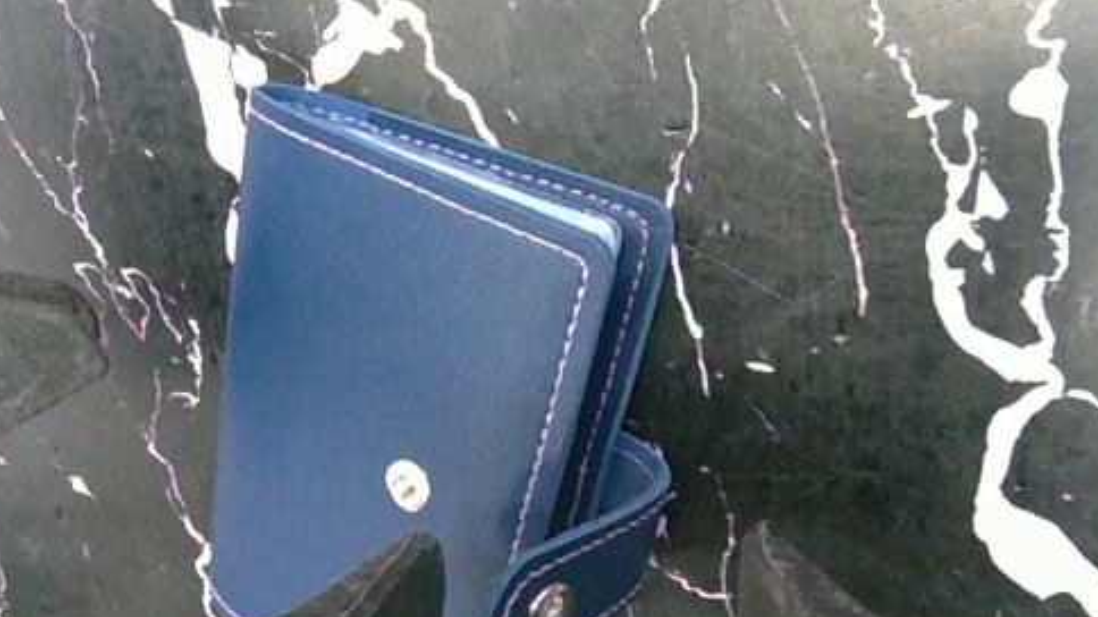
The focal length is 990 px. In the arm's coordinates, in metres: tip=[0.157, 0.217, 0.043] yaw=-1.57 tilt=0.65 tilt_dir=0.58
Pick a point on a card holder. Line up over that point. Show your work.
Card holder: pixel (402, 370)
Where the gripper would land: (585, 555)
Gap right in the picture ~ -0.036 m
Gap up in the picture ~ 0.023 m
Picture right, in the arm's axes = (cos(yaw), sin(yaw)) = (cos(-1.57), sin(-1.57)) = (0.001, -1.000)
Picture up, in the arm's axes = (-sin(yaw), cos(yaw)) = (1.000, 0.001)
Move = gap right * picture right + gap up * picture up = -0.036 * (0.001, -1.000) + 0.023 * (1.000, 0.001) = (0.023, 0.036) m
New position = tip + move = (0.157, 0.217) + (0.023, 0.036) = (0.180, 0.253) m
Distance to move = sqrt(0.023**2 + 0.036**2) = 0.043 m
Lined up before moving (within 0.02 m)? 0.043 >= 0.02, so no
